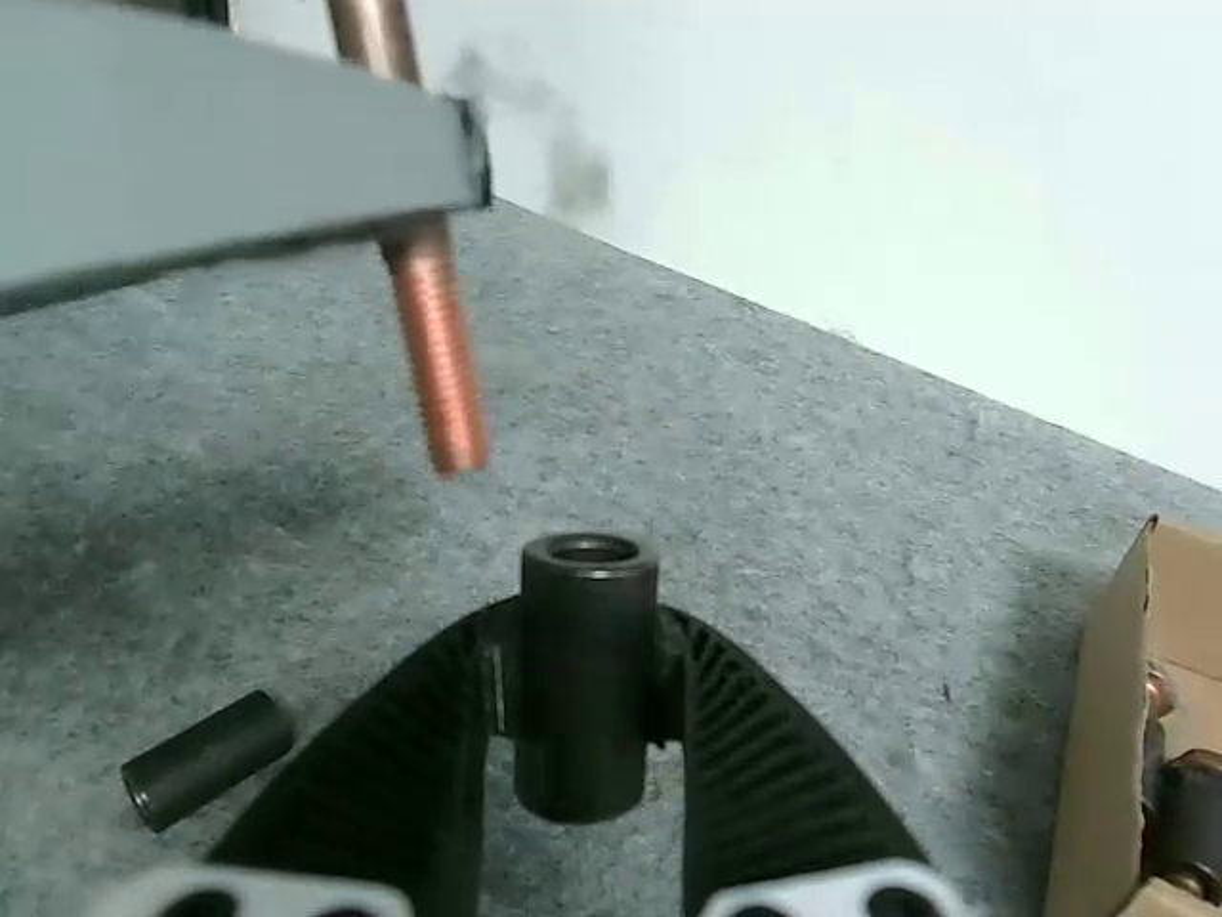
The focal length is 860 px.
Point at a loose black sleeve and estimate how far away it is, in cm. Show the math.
Position in the image: (207, 757)
Edge pixels: (193, 725), (229, 788)
Size in pixels = √((229 − 193)² + (788 − 725)²) = 73 px
Physical size ≈ 1.7 cm
Depth = focal length × physical size ÷ size in pixels = 860 × 1.7 ÷ 73 = 20.0 cm
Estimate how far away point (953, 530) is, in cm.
34.6
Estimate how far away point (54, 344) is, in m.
0.350
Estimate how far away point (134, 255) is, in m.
0.070
